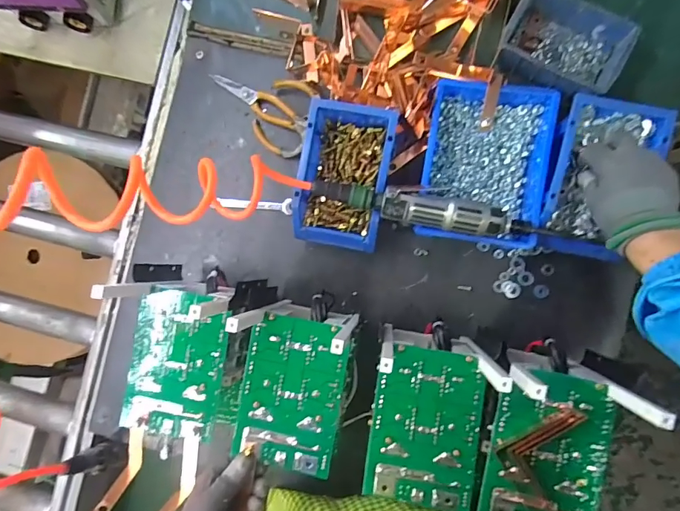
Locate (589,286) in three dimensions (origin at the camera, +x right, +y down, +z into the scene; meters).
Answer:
(0.319, 0.039, 0.530)

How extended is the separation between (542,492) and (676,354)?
184 millimetres

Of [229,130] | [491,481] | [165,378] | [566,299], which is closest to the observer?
[491,481]

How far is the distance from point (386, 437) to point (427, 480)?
0.061m

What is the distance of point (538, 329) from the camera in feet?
1.814

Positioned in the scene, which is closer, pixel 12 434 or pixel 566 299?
pixel 566 299

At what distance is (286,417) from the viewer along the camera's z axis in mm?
459

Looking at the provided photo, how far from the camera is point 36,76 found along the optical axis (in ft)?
4.146

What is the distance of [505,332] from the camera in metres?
0.558

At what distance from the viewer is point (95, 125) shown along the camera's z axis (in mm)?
910

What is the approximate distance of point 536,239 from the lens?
1.641ft

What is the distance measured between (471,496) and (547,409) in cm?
12.0

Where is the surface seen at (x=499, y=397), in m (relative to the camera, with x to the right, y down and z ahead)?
(0.166, 0.148, 0.430)

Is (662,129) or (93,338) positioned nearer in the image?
(662,129)

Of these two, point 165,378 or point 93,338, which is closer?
point 165,378

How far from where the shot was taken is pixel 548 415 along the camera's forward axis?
42.0 cm

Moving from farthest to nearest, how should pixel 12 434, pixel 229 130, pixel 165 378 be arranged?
pixel 12 434, pixel 229 130, pixel 165 378

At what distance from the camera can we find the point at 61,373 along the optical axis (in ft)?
3.002

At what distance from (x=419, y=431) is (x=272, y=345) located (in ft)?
0.601

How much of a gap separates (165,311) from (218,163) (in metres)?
0.245

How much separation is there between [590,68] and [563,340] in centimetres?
35.6

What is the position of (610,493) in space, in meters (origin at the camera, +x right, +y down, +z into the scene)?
(0.791, 0.696, 1.211)

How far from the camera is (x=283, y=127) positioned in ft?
1.952
